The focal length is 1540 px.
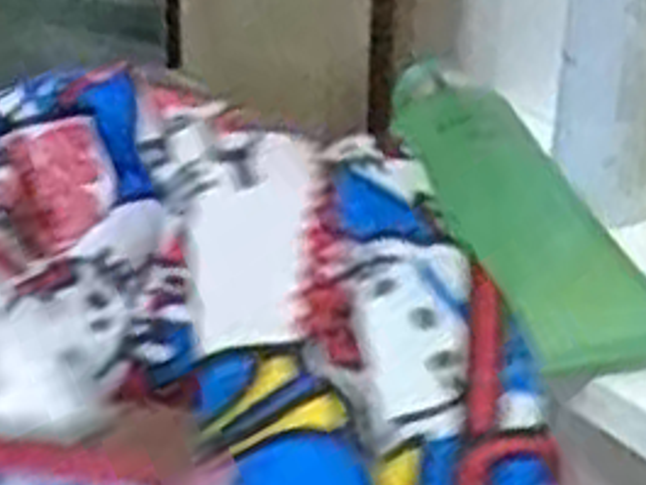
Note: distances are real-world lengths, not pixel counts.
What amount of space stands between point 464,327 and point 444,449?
0.018 metres

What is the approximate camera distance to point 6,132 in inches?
9.59

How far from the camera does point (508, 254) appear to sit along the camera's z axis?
48.7 centimetres

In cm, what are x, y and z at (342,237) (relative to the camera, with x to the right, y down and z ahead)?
(0.3, -0.1, 21.0)

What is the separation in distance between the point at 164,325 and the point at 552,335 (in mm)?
264

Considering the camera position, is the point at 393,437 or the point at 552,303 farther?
the point at 552,303

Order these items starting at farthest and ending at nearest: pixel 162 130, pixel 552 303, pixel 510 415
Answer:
pixel 552 303
pixel 162 130
pixel 510 415

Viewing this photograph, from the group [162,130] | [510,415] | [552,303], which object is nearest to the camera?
[510,415]

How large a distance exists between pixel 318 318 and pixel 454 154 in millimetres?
320

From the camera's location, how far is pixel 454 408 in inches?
7.79

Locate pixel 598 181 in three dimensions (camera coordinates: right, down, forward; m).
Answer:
(0.088, -0.020, 0.514)

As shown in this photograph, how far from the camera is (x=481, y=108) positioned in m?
0.525

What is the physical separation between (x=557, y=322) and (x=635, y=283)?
0.026 meters

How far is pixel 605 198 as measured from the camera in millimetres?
517

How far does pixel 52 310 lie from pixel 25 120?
42 mm

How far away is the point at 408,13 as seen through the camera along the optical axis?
600 millimetres

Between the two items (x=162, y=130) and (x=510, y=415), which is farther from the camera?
(x=162, y=130)

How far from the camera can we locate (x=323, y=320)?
0.204 m

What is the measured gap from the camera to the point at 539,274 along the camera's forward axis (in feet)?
1.568

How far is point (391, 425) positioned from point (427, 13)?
0.416 m

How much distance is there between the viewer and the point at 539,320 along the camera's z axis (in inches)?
18.42

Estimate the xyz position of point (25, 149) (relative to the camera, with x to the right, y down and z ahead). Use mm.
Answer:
(-47, -15, 241)
